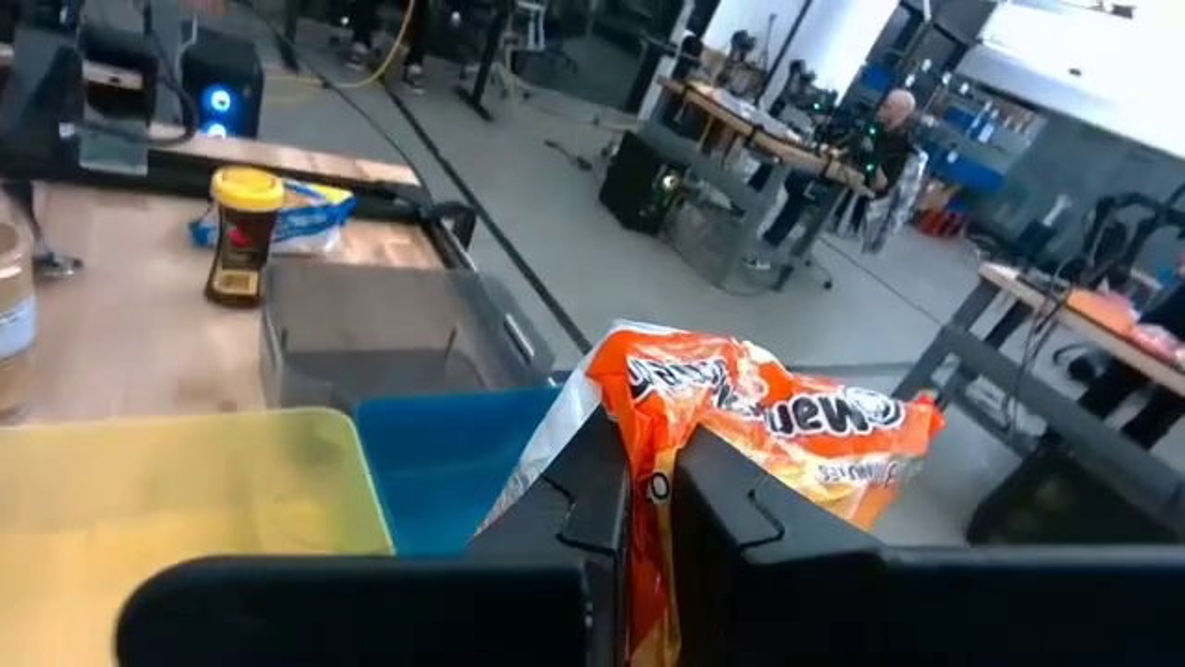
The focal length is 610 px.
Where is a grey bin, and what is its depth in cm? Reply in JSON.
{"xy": [376, 330], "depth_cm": 51.1}
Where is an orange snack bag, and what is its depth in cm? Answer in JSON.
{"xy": [837, 438], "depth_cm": 11.6}
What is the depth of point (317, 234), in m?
0.579
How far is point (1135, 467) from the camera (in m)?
1.966
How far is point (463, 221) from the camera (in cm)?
77.0
